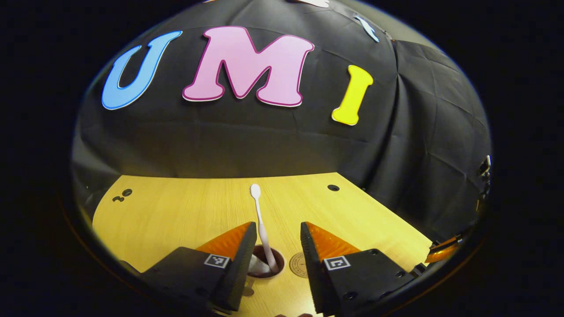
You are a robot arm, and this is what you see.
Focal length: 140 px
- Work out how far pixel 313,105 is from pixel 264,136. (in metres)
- approximately 0.193 metres
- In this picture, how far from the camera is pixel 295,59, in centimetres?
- approximately 30.4 centimetres
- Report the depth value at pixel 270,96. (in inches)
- approximately 13.9 inches
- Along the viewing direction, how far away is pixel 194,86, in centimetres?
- approximately 26.4 centimetres
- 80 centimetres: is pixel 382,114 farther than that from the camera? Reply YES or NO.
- NO
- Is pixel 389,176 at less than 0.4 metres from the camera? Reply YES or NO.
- NO
